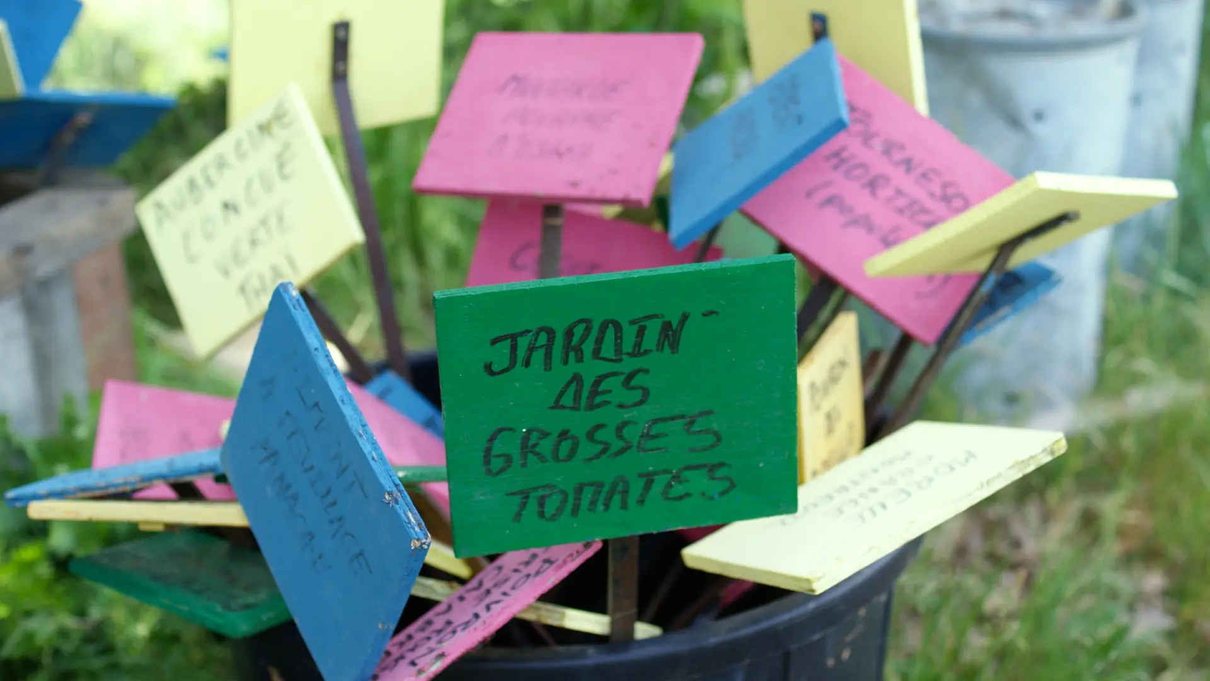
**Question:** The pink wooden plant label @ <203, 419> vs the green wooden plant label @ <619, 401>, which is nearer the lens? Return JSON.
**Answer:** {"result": "green wooden plant label"}

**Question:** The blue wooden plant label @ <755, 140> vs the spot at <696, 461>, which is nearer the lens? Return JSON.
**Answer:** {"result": "spot at <696, 461>"}

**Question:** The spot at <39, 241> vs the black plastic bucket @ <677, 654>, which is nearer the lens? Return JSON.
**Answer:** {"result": "black plastic bucket @ <677, 654>"}

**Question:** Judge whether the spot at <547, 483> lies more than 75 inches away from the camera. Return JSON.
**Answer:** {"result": false}

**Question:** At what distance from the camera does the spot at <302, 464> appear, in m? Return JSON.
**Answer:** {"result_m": 0.811}

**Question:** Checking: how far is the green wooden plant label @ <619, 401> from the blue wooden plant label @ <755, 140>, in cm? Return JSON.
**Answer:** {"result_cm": 22.5}

